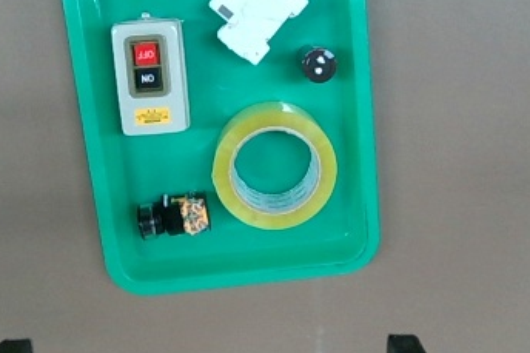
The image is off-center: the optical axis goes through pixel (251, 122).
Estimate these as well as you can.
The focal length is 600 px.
(1) vector from the fingertips to the tape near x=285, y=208, camera axes (x right, y down, z forward), in centimetres?
Solution: (4.2, 1.8, 38.9)
